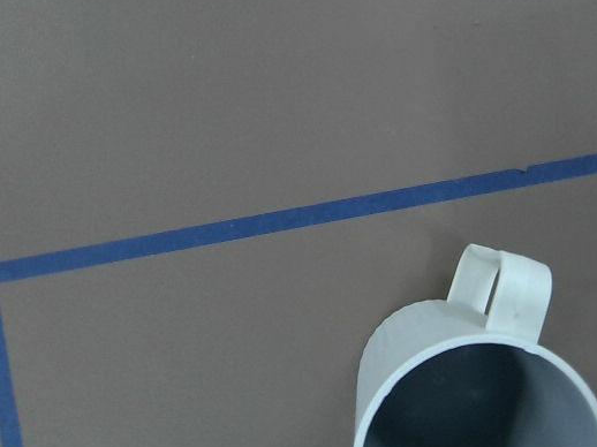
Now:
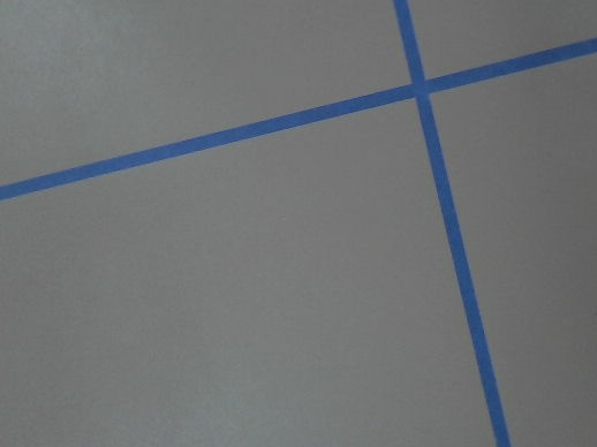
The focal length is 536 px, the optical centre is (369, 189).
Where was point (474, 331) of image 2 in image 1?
out of view
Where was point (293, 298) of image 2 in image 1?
out of view
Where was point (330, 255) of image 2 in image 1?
out of view
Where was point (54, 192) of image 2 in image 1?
out of view
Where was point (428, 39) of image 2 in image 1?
[5, 201]
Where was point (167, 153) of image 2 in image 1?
out of view
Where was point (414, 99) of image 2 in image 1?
out of view
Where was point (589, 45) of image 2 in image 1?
[236, 226]
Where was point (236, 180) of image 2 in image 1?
out of view
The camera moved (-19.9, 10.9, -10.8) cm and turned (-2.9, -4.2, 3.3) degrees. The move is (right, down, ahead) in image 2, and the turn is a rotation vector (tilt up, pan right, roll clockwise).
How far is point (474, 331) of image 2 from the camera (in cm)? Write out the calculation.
Same point in image 1: out of view, so can't triangulate
Depth ≈ 38.0 cm
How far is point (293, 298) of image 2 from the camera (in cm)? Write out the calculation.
Same point in image 1: out of view, so can't triangulate
Depth ≈ 38.6 cm
